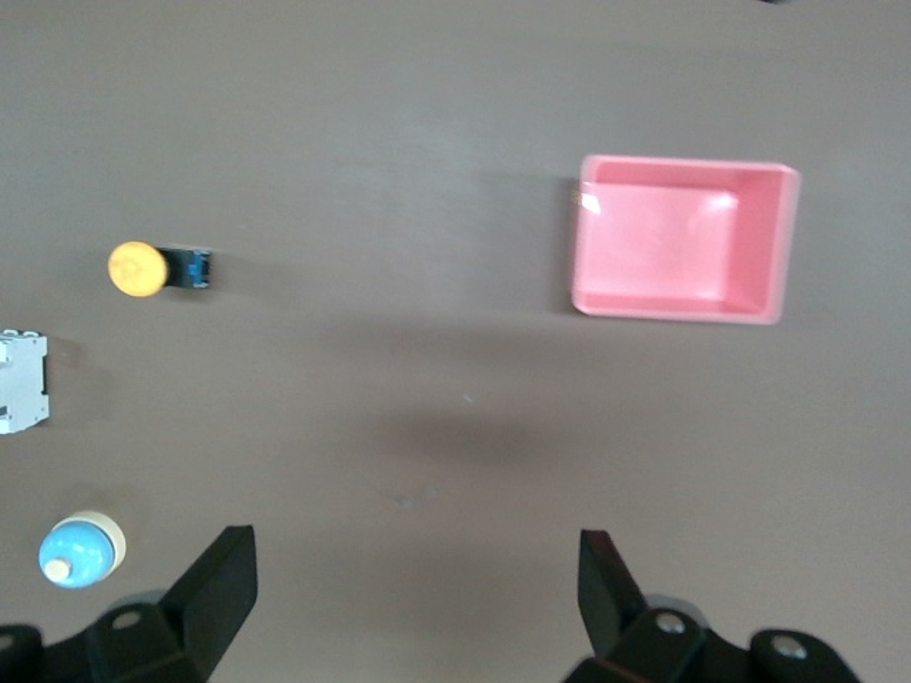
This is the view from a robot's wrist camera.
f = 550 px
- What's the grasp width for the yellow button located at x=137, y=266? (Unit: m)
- 0.040 metres
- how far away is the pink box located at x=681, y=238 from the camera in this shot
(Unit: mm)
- 454 millimetres
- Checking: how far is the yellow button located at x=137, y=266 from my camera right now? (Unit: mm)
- 384 millimetres
